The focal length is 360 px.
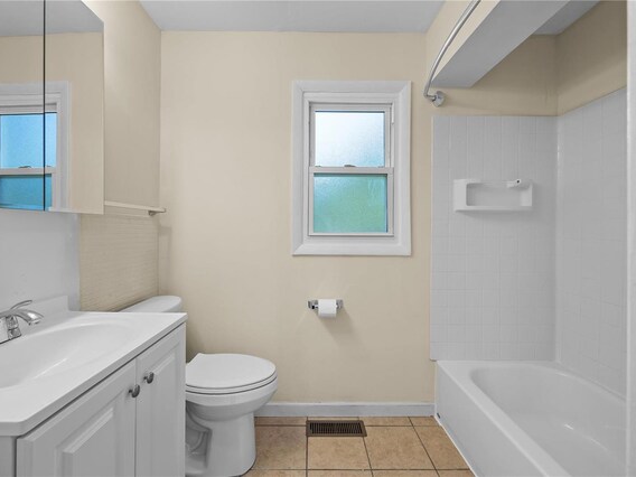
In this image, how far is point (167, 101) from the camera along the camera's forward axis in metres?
2.17

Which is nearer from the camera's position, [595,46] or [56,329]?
[56,329]

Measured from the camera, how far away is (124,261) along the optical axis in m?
1.82

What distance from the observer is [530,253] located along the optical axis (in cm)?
221

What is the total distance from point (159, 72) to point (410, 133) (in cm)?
155

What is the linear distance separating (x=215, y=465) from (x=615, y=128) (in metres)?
2.53

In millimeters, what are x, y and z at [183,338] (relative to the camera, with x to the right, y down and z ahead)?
(-523, 388, 1393)

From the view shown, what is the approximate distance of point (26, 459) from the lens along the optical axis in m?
0.66

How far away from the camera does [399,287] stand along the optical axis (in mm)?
2215

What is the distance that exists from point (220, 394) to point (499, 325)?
1.66m

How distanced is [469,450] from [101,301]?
188 centimetres

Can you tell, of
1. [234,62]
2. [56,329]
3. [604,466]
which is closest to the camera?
[56,329]

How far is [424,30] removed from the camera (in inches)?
85.5

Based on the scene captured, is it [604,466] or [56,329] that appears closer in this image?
[56,329]

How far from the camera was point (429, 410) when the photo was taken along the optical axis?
7.29 feet

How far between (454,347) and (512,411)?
453 millimetres

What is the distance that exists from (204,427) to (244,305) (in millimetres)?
697

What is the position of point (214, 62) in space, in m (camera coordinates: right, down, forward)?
(-0.63, -1.06, 2.17)

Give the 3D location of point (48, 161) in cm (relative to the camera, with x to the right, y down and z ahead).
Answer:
(-95, -27, 126)

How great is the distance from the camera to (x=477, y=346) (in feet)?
7.22

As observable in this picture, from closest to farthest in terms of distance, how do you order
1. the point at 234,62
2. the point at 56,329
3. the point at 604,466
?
the point at 56,329, the point at 604,466, the point at 234,62

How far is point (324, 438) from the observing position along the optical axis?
197 cm

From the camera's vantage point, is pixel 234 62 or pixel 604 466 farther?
pixel 234 62
